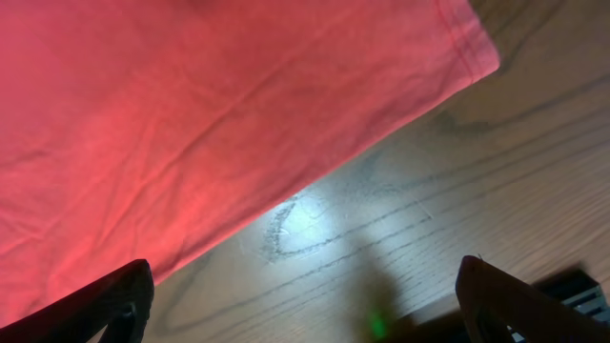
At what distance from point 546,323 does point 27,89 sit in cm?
29.2

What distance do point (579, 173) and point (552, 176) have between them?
0.071 ft

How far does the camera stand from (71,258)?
26.1 centimetres

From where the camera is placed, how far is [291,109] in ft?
0.721

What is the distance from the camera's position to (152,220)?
0.817ft

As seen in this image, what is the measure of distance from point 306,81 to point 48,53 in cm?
17.1

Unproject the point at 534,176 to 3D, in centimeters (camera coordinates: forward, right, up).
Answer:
(24.6, 18.6, -0.5)

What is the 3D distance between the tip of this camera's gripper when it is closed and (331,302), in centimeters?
21.4

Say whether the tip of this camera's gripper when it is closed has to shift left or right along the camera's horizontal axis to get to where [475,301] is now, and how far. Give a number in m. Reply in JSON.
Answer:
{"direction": "right", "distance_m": 0.049}

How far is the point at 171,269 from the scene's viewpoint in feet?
0.877

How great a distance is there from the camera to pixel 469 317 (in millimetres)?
89

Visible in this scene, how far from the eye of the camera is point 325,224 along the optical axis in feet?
0.839

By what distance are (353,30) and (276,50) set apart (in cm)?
5.2

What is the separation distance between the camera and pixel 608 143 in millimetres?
238

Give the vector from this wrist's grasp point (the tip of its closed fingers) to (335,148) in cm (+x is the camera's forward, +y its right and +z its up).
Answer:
(13.7, 2.5, 5.1)

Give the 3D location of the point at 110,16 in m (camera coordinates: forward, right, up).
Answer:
(0.194, -0.122, 0.097)

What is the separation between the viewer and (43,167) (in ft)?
0.753

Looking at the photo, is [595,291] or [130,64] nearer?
[130,64]

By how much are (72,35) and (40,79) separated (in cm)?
4.0

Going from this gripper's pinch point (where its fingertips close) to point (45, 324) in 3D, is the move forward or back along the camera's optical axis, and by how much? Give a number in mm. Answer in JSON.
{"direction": "back", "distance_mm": 36}

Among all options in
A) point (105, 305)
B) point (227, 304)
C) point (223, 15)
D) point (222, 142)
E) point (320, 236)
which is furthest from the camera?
point (227, 304)

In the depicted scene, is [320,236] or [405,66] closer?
[405,66]

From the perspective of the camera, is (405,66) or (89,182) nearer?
(405,66)

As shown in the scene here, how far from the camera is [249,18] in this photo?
0.647ft

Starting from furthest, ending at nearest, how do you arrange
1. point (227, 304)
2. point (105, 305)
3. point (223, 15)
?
point (227, 304), point (223, 15), point (105, 305)

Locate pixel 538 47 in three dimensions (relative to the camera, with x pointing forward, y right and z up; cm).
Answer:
(21.0, 16.2, 8.4)

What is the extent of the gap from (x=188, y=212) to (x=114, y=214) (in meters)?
0.059
